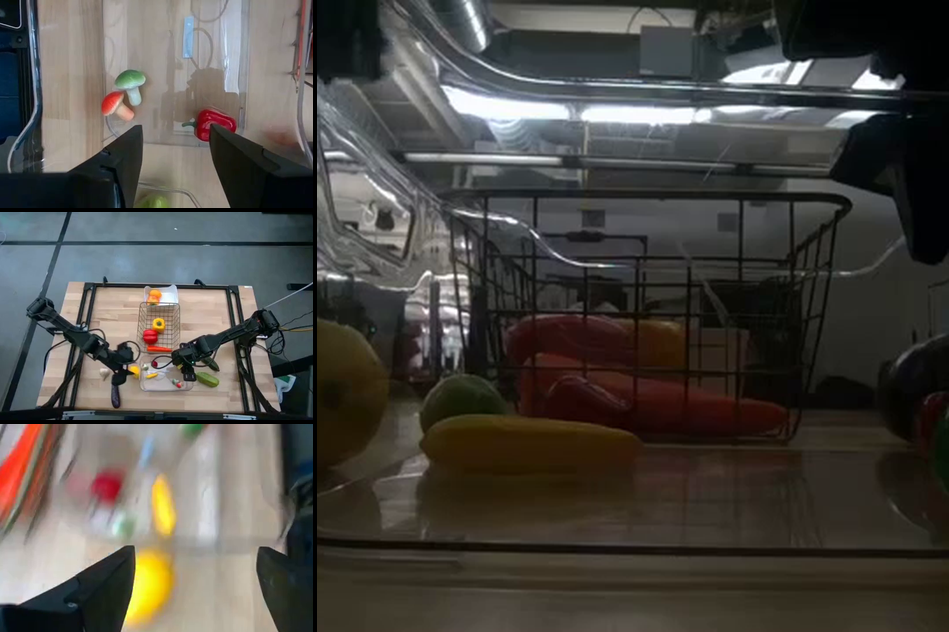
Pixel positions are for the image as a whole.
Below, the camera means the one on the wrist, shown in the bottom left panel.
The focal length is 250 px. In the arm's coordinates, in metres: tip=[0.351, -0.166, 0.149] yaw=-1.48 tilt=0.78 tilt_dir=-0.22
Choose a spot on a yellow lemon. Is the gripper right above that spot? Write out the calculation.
Yellow lemon: at (149, 583)
Spot straight below the gripper: (139, 586)
Gap right in the picture ≈ 0.009 m
Gap up in the picture ≈ 0.002 m
Picture right, in the arm's axes = (cos(yaw), sin(yaw)) = (cos(-1.48), sin(-1.48)) = (0.091, -0.996)
Picture up, in the arm's axes = (-sin(yaw), cos(yaw)) = (0.996, 0.091)
Move = gap right × picture right + gap up × picture up = 0.009 × (0.091, -0.996) + 0.002 × (0.996, 0.091) = (0.003, -0.009) m
New position = tip + move = (0.351, -0.166) + (0.003, -0.009) = (0.354, -0.175) m
Length of the move = √(0.003² + (-0.009)²) = 0.009 m
Lined up (within 0.02 m)? 0.009 < 0.02, so yes
